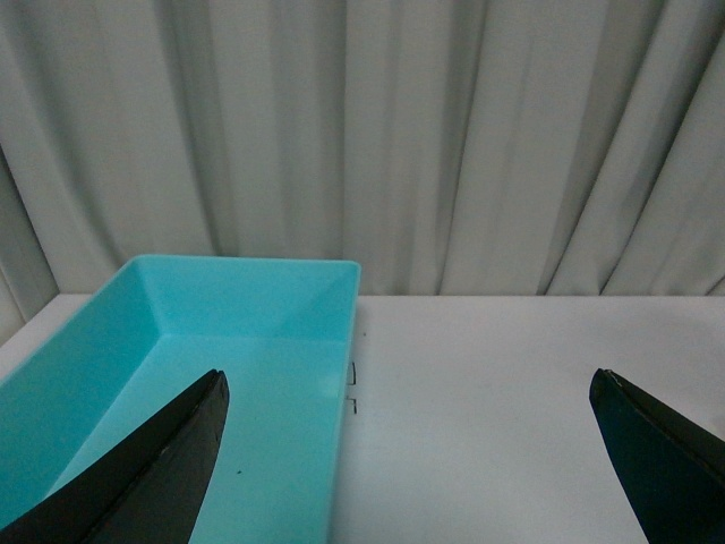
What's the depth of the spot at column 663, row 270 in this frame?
58.3 cm.

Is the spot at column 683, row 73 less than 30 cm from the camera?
No.

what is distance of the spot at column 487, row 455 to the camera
39.4 cm.

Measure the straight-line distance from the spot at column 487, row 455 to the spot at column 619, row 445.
33.1 cm.

